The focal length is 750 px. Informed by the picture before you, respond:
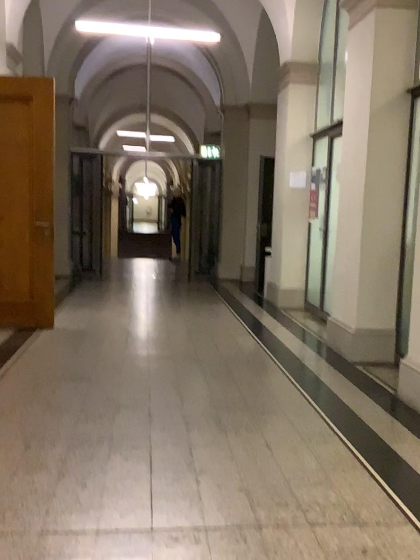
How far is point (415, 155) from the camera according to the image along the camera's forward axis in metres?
4.80

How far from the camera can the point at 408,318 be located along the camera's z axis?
4854 millimetres

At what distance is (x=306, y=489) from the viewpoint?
3.20 meters

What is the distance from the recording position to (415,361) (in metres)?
4.68

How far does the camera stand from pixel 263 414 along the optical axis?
171 inches

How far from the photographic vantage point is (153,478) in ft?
10.7

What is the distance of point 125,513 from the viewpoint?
2.87m
